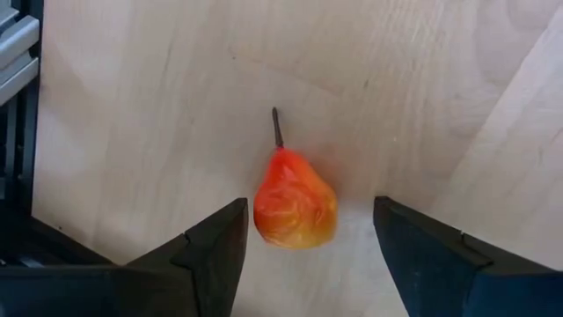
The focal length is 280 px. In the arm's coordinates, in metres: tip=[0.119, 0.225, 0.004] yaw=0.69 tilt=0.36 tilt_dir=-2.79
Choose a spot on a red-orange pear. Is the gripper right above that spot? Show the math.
Red-orange pear: pixel (296, 203)
Spot straight below the gripper: (310, 207)
Gap right in the image ≈ -0.001 m
Gap up in the image ≈ 0.008 m
Image right, in the arm's axes = (cos(yaw), sin(yaw)) = (cos(0.69), sin(0.69)) = (0.771, 0.637)
Image up, in the arm's axes = (-sin(yaw), cos(yaw)) = (-0.637, 0.771)
Move = gap right · image right + gap up · image up = -0.001 · (0.771, 0.637) + 0.008 · (-0.637, 0.771) = (-0.006, 0.006) m
Goal = tip + move = (0.119, 0.225) + (-0.006, 0.006) = (0.113, 0.231) m
Distance to move = √((-0.006)² + 0.006²) = 0.008 m
Lined up (within 0.02 m)? 0.008 < 0.02, so yes
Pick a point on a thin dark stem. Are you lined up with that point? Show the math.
Thin dark stem: pixel (274, 110)
Spot straight below the gripper: (310, 207)
Gap right in the image ≈ -0.014 m
Gap up in the image ≈ 0.036 m
Image right, in the arm's axes = (cos(yaw), sin(yaw)) = (cos(0.69), sin(0.69)) = (0.771, 0.637)
Image up, in the arm's axes = (-sin(yaw), cos(yaw)) = (-0.637, 0.771)
Move = gap right · image right + gap up · image up = -0.014 · (0.771, 0.637) + 0.036 · (-0.637, 0.771) = (-0.034, 0.019) m
Goal = tip + move = (0.119, 0.225) + (-0.034, 0.019) = (0.085, 0.244) m
Distance to move = √((-0.034)² + 0.019²) = 0.039 m
Lined up (within 0.02 m)? 0.039 ≥ 0.02, so no
